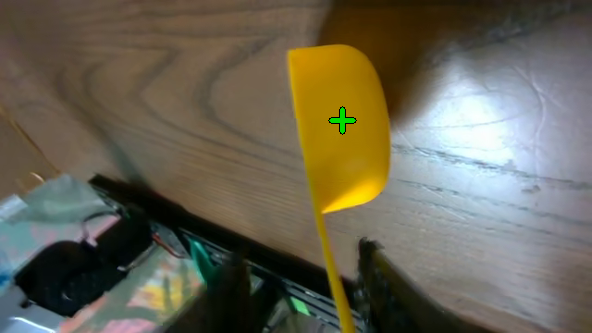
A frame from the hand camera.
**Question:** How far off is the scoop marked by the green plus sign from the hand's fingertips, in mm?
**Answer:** 52 millimeters.

